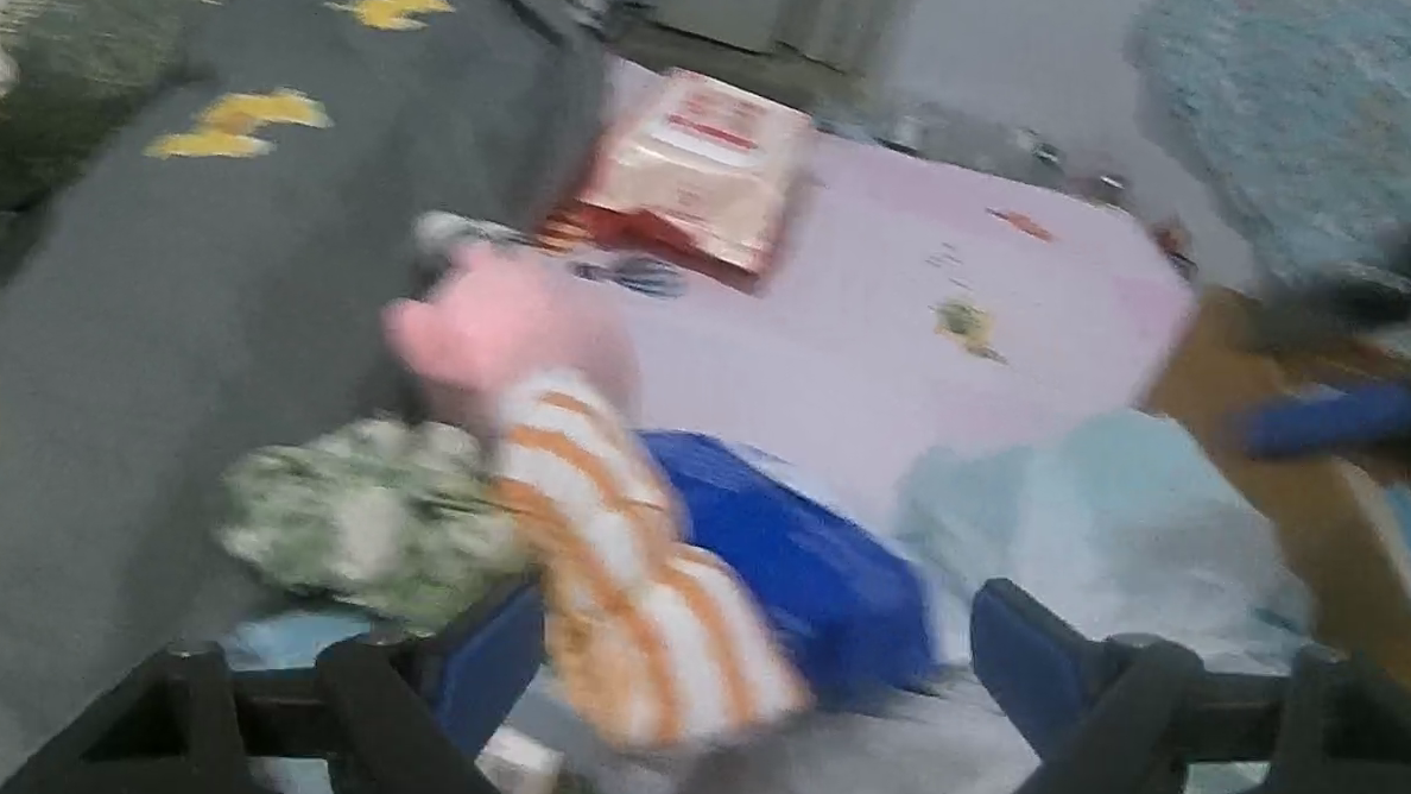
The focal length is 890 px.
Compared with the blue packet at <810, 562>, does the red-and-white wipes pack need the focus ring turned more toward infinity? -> yes
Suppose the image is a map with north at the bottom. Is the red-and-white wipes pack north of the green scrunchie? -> no
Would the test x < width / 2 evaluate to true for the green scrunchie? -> yes
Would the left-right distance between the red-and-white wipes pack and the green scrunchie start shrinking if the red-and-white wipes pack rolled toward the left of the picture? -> yes
